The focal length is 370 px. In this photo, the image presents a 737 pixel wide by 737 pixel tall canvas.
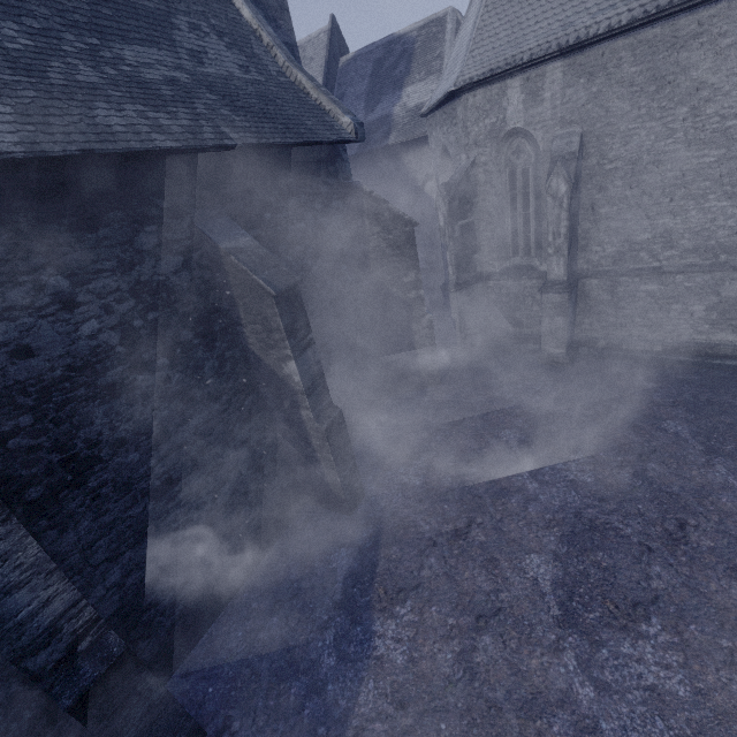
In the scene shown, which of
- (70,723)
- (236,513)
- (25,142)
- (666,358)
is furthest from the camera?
(666,358)

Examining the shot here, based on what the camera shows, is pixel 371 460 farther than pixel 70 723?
Yes

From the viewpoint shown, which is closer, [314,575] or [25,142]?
[25,142]

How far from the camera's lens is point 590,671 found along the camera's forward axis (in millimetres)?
4605

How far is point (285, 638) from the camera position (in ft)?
18.9

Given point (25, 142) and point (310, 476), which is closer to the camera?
point (25, 142)

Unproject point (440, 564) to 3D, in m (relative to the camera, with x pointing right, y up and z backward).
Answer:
(1.22, -3.34, -6.27)

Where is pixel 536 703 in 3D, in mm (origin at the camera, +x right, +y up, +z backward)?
(2027, -4046, -4457)

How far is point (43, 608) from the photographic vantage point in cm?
340

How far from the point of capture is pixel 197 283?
5711 mm

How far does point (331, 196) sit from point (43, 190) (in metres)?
5.58

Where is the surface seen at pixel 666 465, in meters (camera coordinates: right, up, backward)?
(5.69, -1.86, -7.04)

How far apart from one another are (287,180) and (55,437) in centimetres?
579

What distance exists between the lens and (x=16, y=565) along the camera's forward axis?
324cm

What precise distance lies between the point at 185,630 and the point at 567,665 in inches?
218

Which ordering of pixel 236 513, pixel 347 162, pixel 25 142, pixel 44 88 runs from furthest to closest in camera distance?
pixel 347 162 → pixel 236 513 → pixel 44 88 → pixel 25 142

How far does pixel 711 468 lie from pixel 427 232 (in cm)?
1115

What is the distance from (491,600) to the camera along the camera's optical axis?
5594 millimetres

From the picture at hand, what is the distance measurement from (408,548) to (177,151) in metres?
7.17

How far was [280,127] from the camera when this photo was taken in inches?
262

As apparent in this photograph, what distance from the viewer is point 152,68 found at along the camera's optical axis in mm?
5559

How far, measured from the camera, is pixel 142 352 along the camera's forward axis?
16.6 feet

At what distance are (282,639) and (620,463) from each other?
273 inches
